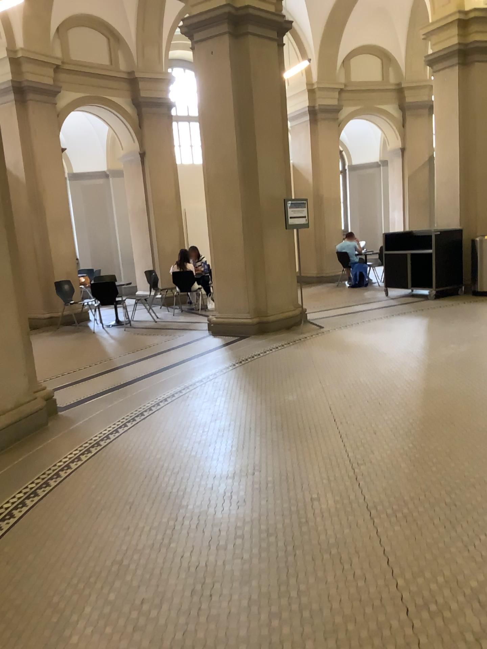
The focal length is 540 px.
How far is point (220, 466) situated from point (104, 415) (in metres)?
1.52

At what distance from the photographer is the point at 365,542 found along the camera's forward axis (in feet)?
8.12

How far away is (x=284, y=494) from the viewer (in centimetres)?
298

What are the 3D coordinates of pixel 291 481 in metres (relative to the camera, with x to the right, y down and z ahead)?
(0.27, 0.92, 3.12)

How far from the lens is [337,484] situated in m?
3.04

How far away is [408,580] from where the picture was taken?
2.19m

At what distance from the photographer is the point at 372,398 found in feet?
14.6

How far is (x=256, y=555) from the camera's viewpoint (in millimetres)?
2449

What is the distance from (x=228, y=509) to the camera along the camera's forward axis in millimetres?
2865

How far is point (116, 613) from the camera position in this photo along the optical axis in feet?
7.00

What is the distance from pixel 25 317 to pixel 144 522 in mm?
2432

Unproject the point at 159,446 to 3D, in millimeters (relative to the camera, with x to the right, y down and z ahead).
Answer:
(-590, 861, 3779)

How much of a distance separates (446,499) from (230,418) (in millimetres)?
1860

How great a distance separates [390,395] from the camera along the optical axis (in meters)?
4.49

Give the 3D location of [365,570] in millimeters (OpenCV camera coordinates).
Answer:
(507, 1042, 2279)

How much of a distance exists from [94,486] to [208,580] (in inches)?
47.5

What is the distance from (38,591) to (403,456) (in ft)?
7.02
